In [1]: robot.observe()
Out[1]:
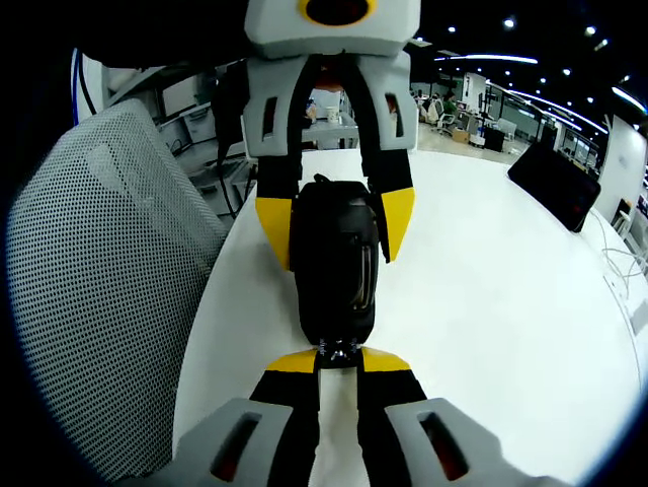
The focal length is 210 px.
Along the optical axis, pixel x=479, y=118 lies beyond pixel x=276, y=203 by 285 cm.
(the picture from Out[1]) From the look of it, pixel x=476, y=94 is 331 cm from the camera.
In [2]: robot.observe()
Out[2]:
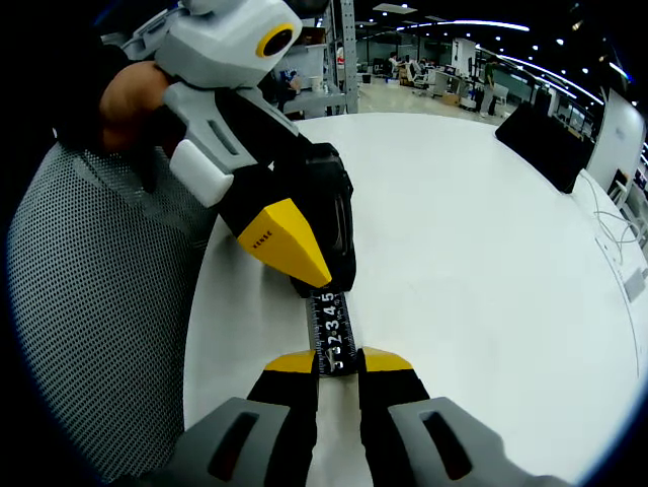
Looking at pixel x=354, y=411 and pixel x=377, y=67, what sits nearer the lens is pixel x=354, y=411.
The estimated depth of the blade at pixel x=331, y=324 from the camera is 12 cm.
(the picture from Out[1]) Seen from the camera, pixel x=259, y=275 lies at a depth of 18 cm.
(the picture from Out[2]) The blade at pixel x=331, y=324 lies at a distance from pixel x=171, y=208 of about 20 cm.
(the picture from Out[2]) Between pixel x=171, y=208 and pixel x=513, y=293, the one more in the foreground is pixel x=513, y=293.
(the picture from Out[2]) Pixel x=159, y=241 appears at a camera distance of 16 cm.
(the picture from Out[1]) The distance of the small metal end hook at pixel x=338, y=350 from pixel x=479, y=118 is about 490 cm.
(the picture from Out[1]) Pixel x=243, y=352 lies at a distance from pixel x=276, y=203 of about 10 cm.
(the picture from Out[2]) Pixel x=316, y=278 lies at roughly 11 cm from the camera.
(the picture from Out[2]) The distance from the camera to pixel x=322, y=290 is 14 cm.
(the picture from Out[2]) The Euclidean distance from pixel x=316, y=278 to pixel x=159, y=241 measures 17 cm.
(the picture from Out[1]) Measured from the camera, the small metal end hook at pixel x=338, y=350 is 12 cm away.
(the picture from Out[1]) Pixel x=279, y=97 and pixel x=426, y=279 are 17 cm apart.
